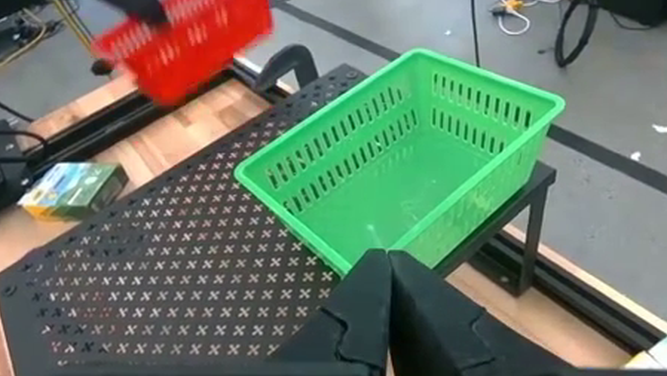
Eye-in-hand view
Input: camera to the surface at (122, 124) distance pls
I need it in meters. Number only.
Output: 0.678
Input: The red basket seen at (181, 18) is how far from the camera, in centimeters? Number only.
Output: 47.0
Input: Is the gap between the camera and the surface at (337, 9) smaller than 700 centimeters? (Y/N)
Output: Y
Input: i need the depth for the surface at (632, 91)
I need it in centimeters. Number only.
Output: 177.7
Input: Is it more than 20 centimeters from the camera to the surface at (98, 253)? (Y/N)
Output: Y
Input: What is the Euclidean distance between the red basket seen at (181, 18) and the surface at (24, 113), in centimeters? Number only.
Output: 258.7
